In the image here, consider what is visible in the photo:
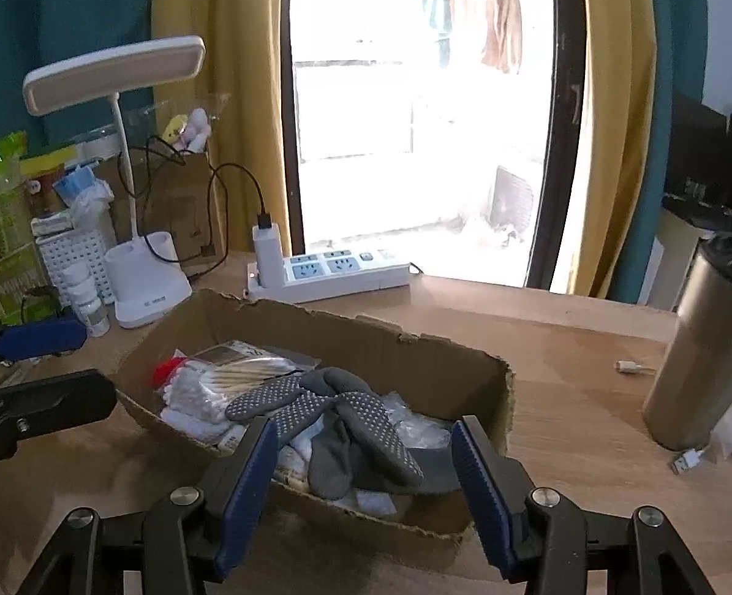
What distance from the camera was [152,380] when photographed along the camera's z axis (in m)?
0.262

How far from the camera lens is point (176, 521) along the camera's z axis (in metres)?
0.061

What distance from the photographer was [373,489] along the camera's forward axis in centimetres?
17.5

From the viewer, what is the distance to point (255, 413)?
0.208 metres

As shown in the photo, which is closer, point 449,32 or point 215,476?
point 215,476

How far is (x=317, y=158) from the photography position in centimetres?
183.7

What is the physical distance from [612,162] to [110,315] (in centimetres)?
99.7

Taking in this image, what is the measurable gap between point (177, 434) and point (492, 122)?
1640 millimetres

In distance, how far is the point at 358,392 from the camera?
0.215m

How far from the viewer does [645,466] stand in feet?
0.688

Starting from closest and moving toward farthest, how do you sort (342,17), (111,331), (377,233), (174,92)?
(111,331) < (174,92) < (342,17) < (377,233)

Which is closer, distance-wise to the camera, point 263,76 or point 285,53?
point 263,76

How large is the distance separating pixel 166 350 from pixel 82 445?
12.0 centimetres

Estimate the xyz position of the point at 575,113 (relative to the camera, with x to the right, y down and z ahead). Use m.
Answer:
(0.618, -0.557, 0.902)

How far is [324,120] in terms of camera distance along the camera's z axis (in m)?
1.691

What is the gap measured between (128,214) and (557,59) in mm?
1128

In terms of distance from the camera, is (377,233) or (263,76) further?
(377,233)

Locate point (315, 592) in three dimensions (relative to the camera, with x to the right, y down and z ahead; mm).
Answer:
(-28, 163, 162)

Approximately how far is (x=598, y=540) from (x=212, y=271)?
20.16 inches

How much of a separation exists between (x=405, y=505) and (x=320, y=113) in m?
1.800

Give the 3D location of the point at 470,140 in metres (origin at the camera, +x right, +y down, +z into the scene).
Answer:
(0.458, -0.703, 1.531)

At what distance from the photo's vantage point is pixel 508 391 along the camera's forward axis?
0.662 feet

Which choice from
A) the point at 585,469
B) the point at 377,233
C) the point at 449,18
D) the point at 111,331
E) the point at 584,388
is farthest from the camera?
the point at 377,233
